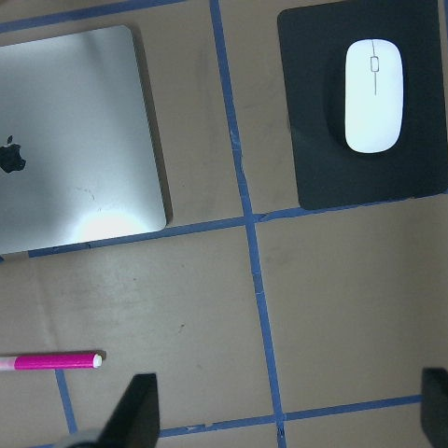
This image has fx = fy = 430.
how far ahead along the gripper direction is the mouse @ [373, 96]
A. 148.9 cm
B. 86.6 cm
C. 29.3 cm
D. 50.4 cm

C.

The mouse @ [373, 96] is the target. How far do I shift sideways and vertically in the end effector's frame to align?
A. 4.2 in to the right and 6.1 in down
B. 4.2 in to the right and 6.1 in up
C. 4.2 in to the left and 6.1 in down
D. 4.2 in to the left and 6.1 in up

B.

